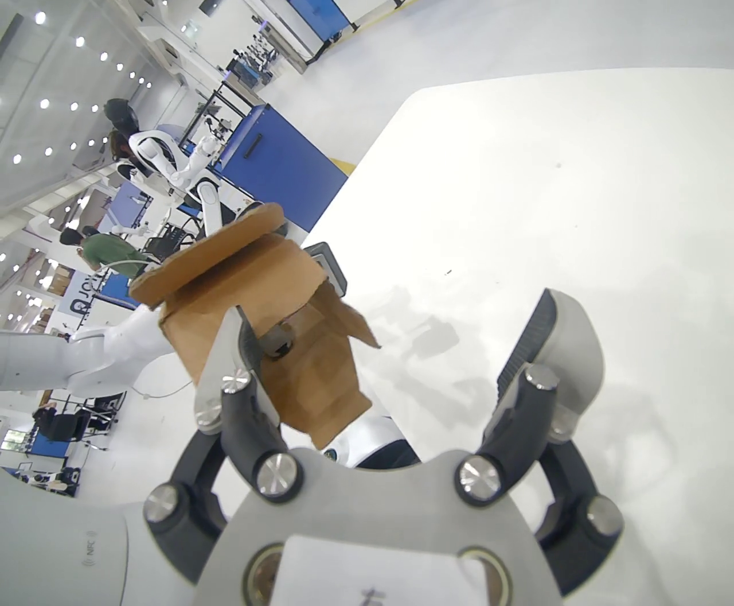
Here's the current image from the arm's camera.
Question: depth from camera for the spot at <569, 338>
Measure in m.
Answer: Somewhere near 0.08 metres.

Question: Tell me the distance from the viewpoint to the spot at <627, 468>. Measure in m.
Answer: That's 0.22 metres.

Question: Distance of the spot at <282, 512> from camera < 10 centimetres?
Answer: yes

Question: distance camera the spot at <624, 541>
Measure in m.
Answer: The spot at <624, 541> sits about 0.20 metres away.

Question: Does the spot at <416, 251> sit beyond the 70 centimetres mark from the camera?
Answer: no

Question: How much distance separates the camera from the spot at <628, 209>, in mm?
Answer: 295 millimetres or so.

